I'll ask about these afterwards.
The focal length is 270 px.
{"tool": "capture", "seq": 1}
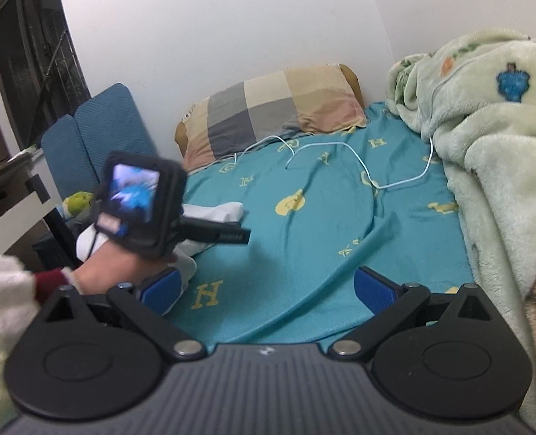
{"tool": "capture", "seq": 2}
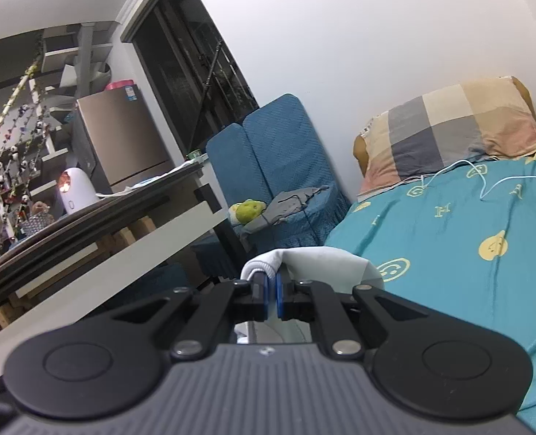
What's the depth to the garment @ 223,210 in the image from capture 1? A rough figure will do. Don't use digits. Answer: forty-eight centimetres
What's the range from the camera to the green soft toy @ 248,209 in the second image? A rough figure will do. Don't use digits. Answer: one hundred twenty-eight centimetres
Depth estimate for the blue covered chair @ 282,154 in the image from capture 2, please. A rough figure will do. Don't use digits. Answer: one hundred thirty-nine centimetres
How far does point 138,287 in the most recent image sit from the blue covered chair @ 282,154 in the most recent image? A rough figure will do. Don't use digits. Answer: ninety-seven centimetres
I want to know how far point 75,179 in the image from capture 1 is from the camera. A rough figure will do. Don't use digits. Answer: one hundred twenty centimetres
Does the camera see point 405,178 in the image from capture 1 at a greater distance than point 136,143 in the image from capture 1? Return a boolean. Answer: false
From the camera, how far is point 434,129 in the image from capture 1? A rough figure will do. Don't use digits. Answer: thirty-six centimetres
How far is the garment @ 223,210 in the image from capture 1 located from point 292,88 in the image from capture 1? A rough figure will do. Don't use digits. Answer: sixty-seven centimetres
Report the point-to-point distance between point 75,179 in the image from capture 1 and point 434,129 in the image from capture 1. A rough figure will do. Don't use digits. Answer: one hundred fifty-seven centimetres
